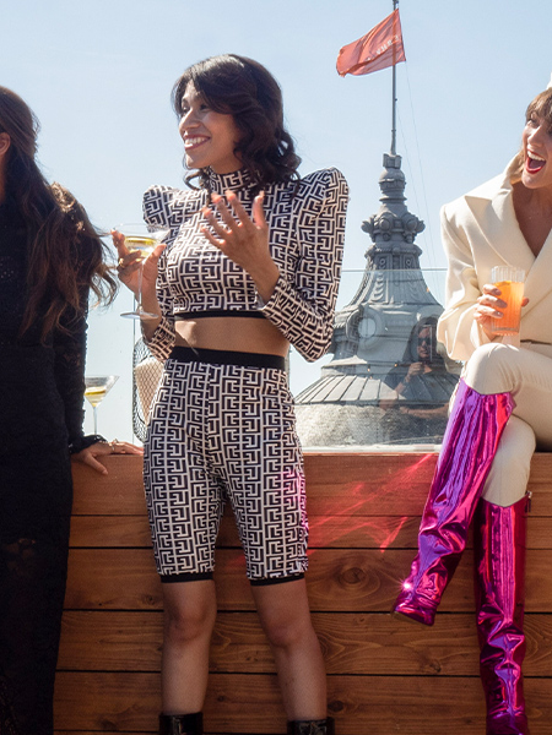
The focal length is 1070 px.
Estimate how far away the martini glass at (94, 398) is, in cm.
347.5
